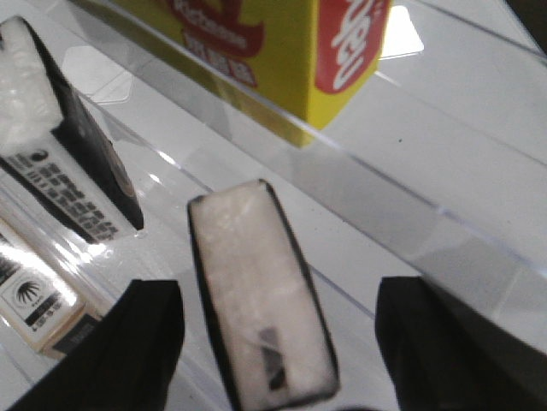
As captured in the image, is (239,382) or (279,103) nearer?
(239,382)

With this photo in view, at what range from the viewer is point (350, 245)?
0.264 m

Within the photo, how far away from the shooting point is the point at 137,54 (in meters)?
0.144

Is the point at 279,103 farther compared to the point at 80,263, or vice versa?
the point at 80,263

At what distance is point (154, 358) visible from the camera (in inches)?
3.48

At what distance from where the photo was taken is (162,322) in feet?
0.313

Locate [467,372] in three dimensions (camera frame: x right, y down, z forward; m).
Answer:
(0.037, 0.034, 0.081)

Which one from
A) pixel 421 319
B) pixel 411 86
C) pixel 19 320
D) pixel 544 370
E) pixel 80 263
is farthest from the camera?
pixel 411 86

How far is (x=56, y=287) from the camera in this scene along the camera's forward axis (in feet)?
0.533

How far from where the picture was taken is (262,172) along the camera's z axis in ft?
0.949

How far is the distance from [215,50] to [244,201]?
0.041m

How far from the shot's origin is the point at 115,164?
0.535 feet

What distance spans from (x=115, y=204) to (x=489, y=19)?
351 millimetres

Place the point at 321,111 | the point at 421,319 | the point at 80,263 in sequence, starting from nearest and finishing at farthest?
the point at 421,319 < the point at 321,111 < the point at 80,263

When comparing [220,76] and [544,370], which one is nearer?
[544,370]

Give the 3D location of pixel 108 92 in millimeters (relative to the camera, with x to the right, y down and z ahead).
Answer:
(-124, -78, 322)

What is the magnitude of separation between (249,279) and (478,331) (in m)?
0.049

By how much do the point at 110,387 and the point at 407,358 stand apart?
0.060 meters

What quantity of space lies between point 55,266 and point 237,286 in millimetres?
104

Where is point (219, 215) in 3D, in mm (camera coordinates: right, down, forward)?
(-13, 5, 106)

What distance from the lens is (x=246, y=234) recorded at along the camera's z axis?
0.104m

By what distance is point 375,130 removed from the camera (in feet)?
1.005

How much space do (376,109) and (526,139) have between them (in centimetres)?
10.7
